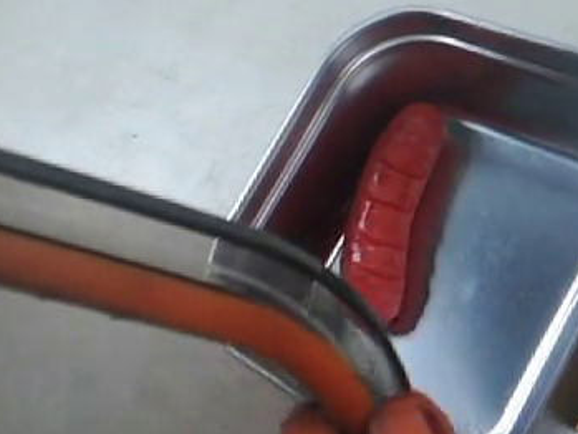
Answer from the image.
Distance from camera: which is greater, pixel 457,333 or pixel 386,409?

Pixel 457,333

Depth to pixel 267,212, please. Roughly is fine.

31 cm

camera to pixel 48,120 longer than camera to pixel 297,184? Answer yes or no.

Yes

Depth reading at pixel 519,282? Roughly is fine.

32 cm

What's the range from the camera to pixel 481,262? Roughly is fine.

33 cm

